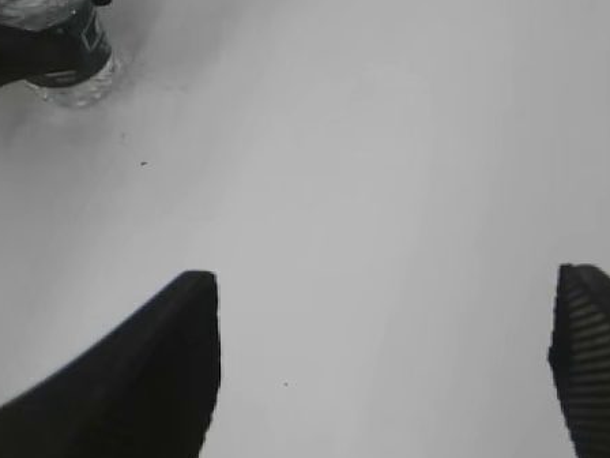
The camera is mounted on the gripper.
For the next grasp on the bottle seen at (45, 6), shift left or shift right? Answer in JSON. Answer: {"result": "left"}
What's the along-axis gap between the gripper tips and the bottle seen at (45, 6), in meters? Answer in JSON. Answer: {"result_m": 0.299}
